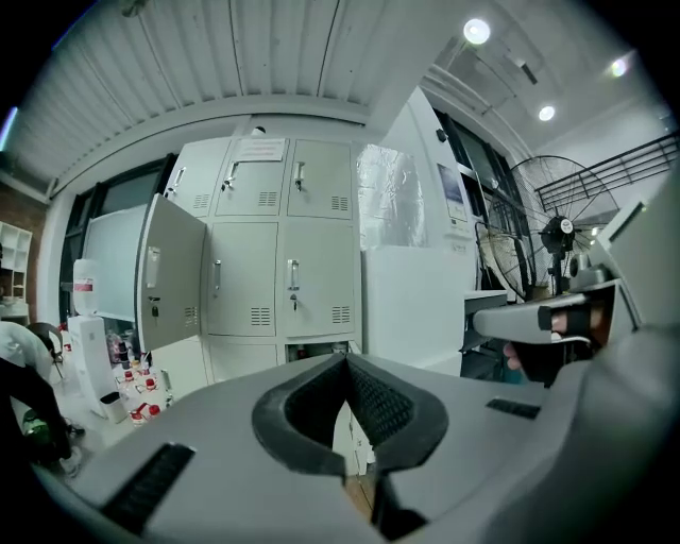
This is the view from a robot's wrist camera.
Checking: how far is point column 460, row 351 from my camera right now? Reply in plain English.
The camera is 67.7 centimeters from point column 460, row 351.

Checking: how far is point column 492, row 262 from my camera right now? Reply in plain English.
The camera is 140.0 centimeters from point column 492, row 262.

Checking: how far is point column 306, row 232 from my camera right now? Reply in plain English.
The camera is 60.1 centimeters from point column 306, row 232.

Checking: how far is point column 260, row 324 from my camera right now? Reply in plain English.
The camera is 52.9 centimeters from point column 260, row 324.

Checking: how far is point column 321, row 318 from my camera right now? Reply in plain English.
The camera is 57.9 centimeters from point column 321, row 318.

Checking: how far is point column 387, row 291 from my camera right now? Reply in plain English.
The camera is 59.2 centimeters from point column 387, row 291.

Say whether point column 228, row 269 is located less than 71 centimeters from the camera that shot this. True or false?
true

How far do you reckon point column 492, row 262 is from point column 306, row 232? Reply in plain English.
I'd say 196.9 centimeters.

